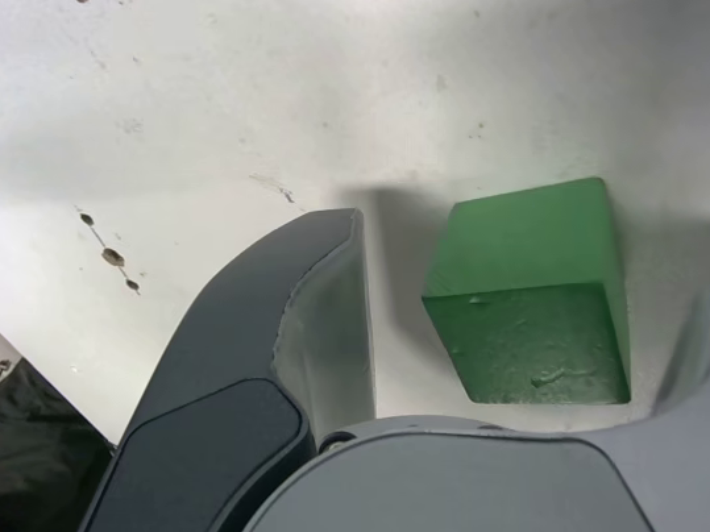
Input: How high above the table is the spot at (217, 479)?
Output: 0.102 m.
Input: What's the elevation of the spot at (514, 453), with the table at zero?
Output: 0.091 m.
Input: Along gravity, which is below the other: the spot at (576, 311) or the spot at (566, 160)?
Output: The spot at (566, 160).
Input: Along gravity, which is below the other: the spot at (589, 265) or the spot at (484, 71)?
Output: The spot at (484, 71).
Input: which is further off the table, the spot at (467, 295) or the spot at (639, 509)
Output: The spot at (639, 509).
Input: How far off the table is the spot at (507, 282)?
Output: 0.037 m.
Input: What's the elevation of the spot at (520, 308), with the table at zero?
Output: 0.040 m.
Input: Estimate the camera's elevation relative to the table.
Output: 0.123 m.
